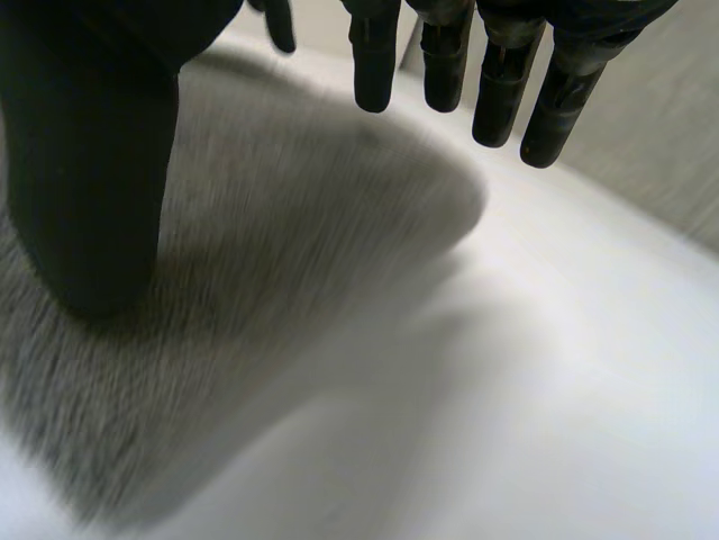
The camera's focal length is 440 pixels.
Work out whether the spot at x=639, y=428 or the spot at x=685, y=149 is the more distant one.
spot at x=685, y=149
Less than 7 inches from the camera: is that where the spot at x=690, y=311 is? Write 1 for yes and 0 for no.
0
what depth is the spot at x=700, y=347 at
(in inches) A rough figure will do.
11
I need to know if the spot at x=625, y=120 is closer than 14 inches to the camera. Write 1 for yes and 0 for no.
0
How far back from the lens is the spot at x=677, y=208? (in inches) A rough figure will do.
21
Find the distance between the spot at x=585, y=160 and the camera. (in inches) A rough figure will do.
24
